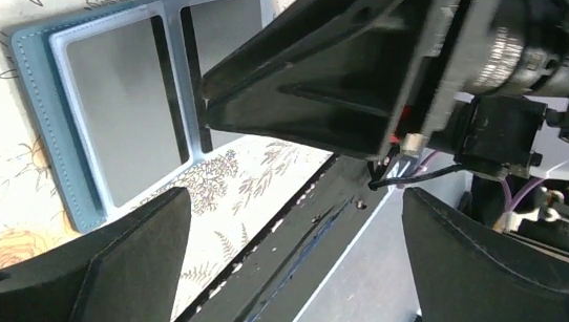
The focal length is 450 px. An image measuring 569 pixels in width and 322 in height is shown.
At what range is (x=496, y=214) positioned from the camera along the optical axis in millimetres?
888

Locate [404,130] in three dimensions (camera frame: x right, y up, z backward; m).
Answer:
(0.054, 0.014, -0.202)

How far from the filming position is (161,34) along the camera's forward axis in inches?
8.80

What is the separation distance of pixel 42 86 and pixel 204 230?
0.486ft

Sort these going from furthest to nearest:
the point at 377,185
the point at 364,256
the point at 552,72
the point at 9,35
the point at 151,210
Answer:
the point at 364,256 > the point at 377,185 > the point at 552,72 > the point at 9,35 > the point at 151,210

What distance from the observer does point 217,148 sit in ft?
0.923

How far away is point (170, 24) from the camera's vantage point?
8.91 inches

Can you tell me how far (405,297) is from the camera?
73.9 centimetres

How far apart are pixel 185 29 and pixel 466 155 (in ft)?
1.107

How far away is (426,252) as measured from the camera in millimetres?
121

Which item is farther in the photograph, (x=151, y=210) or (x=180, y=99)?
(x=180, y=99)

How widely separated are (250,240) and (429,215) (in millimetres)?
256

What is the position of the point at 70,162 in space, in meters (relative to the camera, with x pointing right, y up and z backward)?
(-0.098, 0.000, -0.211)

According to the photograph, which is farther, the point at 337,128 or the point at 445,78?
the point at 337,128

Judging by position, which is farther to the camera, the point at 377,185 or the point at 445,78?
the point at 377,185

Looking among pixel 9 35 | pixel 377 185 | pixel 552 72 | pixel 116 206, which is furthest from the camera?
pixel 377 185

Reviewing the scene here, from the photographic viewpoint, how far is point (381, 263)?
0.600 meters

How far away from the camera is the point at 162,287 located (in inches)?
4.75

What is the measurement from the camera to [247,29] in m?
0.262

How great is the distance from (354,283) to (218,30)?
0.385m

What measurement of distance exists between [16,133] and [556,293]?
0.204 meters

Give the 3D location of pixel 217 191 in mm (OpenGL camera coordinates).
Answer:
(-44, -20, -308)

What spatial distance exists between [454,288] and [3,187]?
18.6 cm
